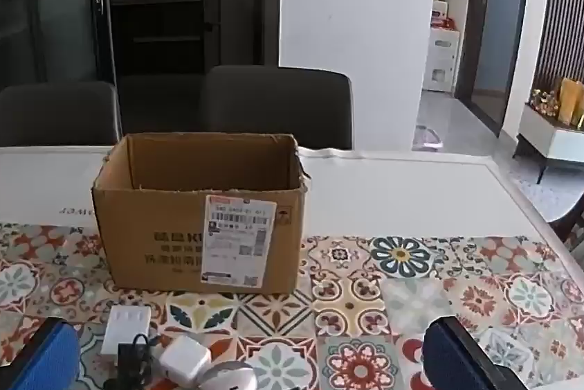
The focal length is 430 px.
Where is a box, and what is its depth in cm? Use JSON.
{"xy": [158, 215], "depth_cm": 47.0}
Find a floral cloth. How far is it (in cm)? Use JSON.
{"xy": [342, 340], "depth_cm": 47.3}
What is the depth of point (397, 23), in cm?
152.1
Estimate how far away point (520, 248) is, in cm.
60.4
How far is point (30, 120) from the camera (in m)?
0.964
